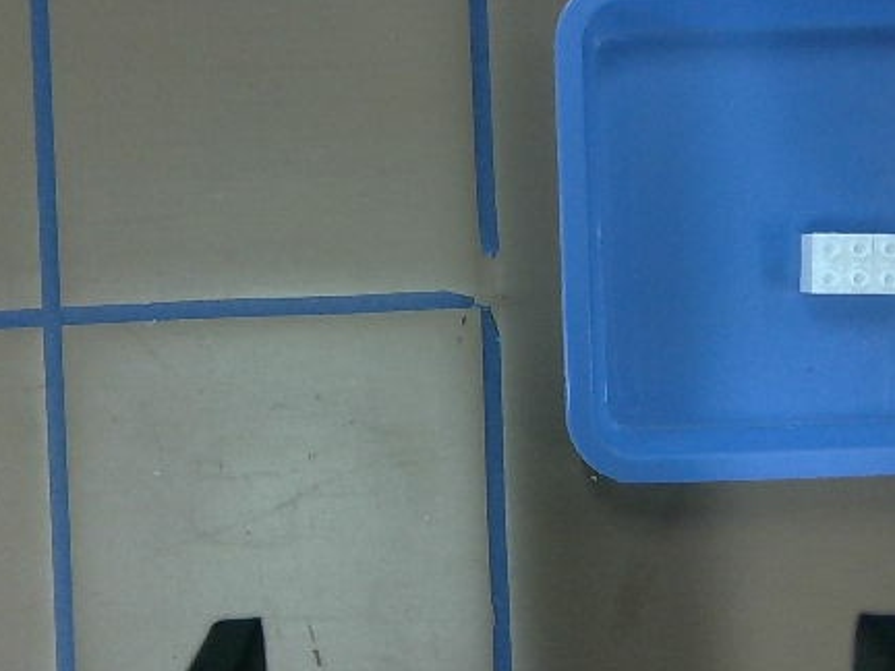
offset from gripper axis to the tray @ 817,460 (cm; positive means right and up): +16, -7
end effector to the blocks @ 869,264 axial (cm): 36
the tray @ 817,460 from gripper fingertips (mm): 379
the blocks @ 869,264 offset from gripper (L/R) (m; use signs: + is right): +0.19
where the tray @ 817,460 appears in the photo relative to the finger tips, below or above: above
